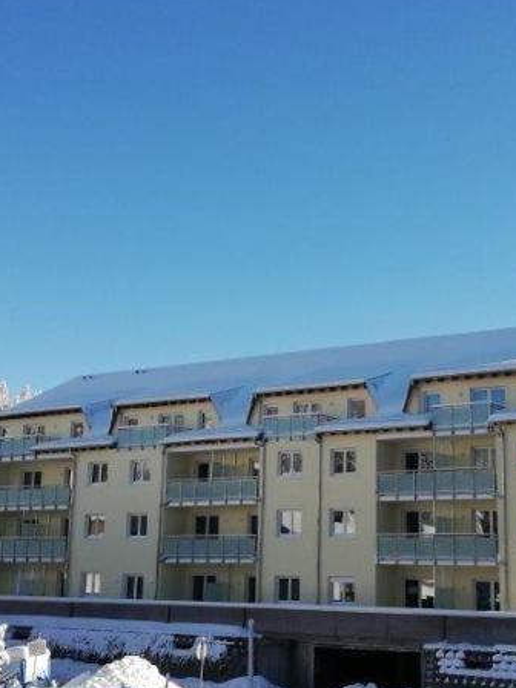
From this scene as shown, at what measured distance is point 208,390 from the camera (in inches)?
1963

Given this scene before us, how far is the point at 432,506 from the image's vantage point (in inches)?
1602

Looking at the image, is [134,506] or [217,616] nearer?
[217,616]

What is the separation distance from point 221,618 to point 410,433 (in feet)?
35.1

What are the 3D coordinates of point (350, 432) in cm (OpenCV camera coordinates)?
(391, 375, 4200)

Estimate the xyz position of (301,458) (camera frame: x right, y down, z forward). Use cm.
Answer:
(192, 503, 4376)

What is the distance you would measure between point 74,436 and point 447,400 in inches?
823

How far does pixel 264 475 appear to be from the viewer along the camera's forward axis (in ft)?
145

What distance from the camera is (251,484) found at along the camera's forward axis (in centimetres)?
4503

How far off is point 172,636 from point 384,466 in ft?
36.0

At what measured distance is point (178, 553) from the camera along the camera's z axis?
46.1 meters

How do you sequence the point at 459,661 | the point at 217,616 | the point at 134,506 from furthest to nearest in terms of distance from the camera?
the point at 134,506
the point at 217,616
the point at 459,661

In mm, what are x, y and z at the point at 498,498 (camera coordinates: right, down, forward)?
(9172, 5926, 37652)

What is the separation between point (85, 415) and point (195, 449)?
8.23m

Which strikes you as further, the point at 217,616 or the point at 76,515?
the point at 76,515

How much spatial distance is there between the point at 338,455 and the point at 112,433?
13.1 metres

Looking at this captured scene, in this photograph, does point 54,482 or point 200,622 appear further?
point 54,482

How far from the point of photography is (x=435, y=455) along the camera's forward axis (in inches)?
1614

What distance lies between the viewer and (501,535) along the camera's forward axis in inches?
1462

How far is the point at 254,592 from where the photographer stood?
44.9 m

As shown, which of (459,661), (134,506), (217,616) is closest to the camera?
(459,661)

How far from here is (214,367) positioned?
55.8m

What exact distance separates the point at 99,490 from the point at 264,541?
33.3ft
